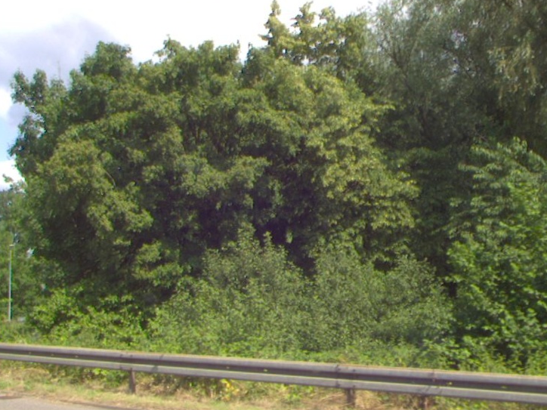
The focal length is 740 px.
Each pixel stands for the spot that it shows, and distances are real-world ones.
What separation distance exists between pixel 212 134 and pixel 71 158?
181 inches

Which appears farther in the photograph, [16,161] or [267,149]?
[16,161]

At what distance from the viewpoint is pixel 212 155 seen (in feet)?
76.0

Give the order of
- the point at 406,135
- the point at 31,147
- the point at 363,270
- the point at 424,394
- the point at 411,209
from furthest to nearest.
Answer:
the point at 31,147 → the point at 406,135 → the point at 411,209 → the point at 363,270 → the point at 424,394

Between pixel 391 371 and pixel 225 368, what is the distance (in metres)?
2.69

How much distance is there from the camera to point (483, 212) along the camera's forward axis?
79.7 ft

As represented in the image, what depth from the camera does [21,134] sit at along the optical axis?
33.3m

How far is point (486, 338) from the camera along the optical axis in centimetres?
1308

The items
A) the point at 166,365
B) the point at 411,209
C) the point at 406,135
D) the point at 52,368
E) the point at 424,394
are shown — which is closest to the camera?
the point at 424,394

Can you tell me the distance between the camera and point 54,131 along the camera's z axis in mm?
30142

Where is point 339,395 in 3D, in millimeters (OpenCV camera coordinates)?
(975, 2696, 10734)

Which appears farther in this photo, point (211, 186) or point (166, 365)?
point (211, 186)

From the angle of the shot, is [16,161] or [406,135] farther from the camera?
[16,161]

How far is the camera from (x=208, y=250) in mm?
24366

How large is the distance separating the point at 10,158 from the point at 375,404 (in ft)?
85.0

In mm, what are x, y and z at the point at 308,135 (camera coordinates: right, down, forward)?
(1176, -2214, 25242)

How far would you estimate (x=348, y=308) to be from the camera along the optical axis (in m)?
20.4

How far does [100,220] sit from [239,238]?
175 inches

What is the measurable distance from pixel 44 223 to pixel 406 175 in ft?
45.3

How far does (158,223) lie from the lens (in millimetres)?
24538

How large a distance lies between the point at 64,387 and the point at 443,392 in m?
6.69

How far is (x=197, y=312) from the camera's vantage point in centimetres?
1984

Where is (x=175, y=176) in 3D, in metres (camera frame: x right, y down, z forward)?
(-3.02, -0.83, 23.05)
